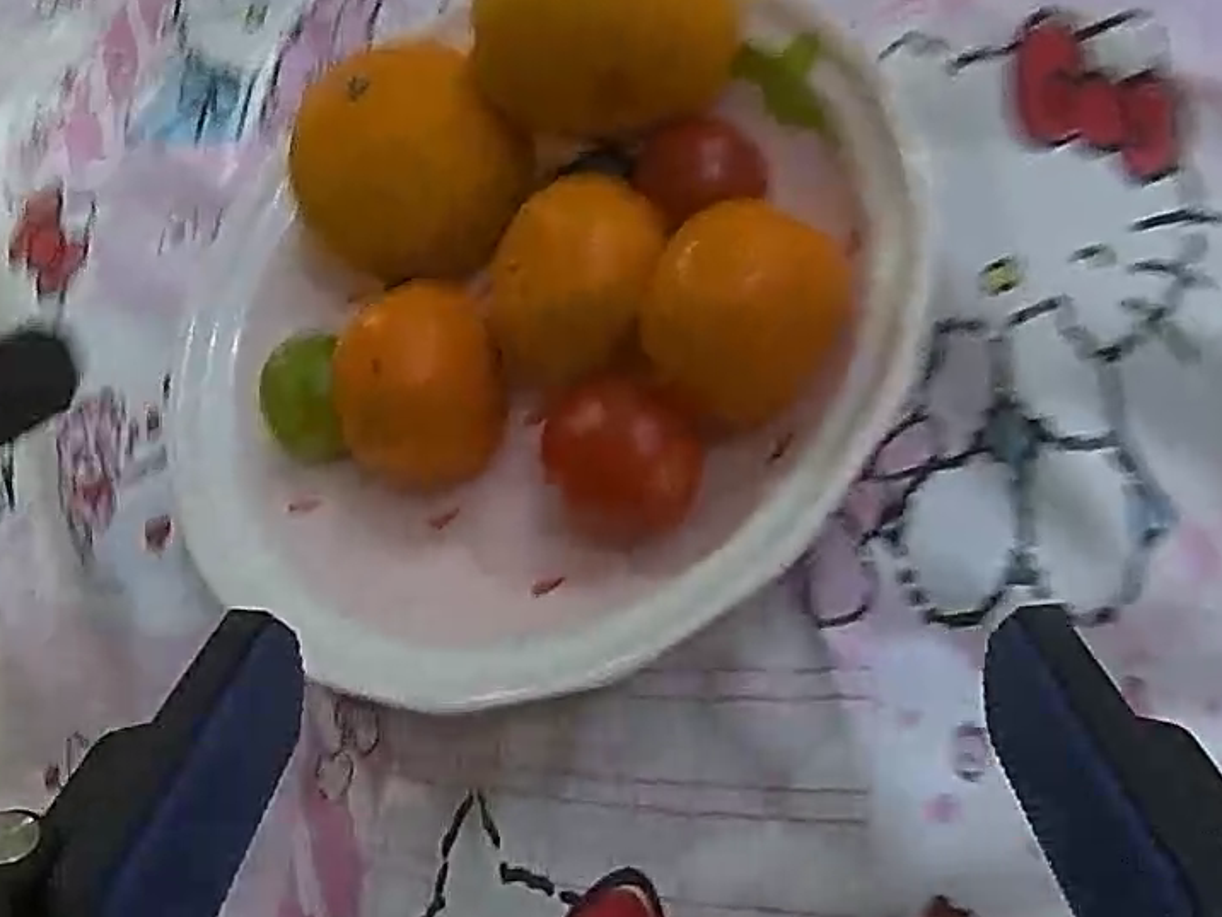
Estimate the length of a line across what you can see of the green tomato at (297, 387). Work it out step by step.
Actual span: about 3.1 cm
Edges: (293, 336), (303, 461)
Span in pixels = sqrt((303 - 293)^2 + (461 - 336)^2) = 125 px
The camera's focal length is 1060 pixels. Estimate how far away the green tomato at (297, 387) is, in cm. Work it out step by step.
Distance from the camera = focal length * actual span / span in pixels = 1060 * 3.1 / 125 = 26.3 cm
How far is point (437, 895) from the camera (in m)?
0.206
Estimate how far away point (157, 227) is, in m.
0.313
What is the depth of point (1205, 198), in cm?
18.6
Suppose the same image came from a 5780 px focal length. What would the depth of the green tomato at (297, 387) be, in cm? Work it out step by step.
Distance from the camera = focal length * actual span / span in pixels = 5780 * 3.1 / 125 = 143.3 cm
